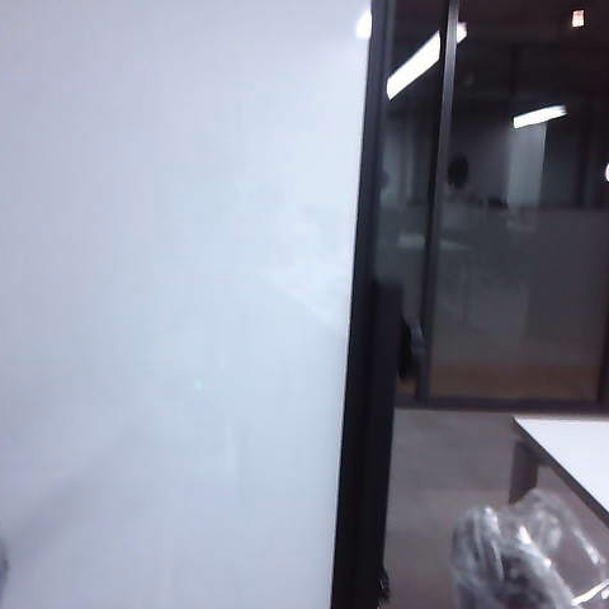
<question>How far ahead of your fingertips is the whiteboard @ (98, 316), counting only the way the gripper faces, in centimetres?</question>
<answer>28.8</answer>
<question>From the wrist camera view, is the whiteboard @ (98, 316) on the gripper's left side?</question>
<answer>Yep.</answer>
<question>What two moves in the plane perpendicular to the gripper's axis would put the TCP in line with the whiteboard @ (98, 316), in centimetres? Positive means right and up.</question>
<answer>(-13.1, -14.6)</answer>
